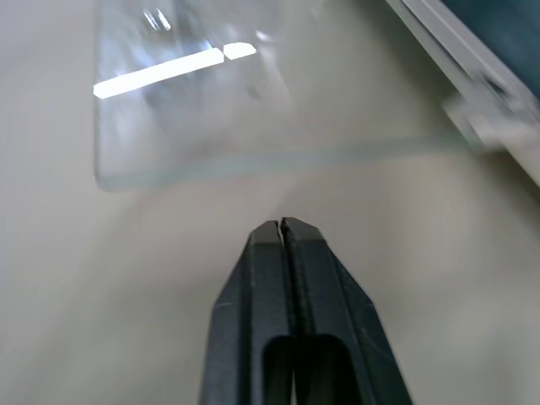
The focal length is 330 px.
Q: Camera-to-point at (454, 43) range?
A: 11.8 centimetres.
Q: Distance of the point at (454, 43) relative to the point at (423, 30)?
A: 1.5 centimetres.
Q: What's the z-distance of the point at (437, 46) from the camera?
A: 12.2 centimetres.
Q: is the point at (423, 30) behind the point at (272, 293) depth-wise
True or false?
A: True.
Q: What depth does the camera see the point at (455, 33) at?
A: 11.9 centimetres.
Q: distance from camera to the point at (498, 90)?
A: 10.7 centimetres.
